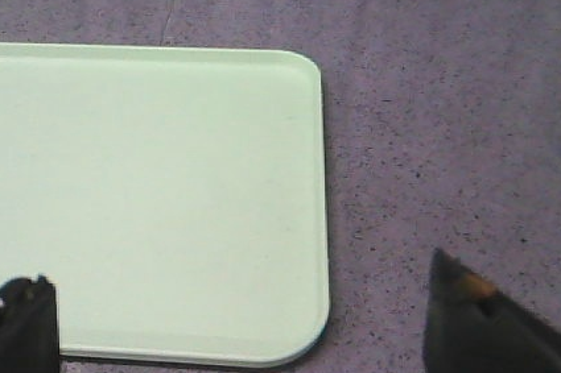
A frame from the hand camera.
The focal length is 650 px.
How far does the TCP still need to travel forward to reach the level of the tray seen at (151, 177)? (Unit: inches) 10.7 in.
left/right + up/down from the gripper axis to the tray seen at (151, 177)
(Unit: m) 0.051 m left / 0.092 m down.
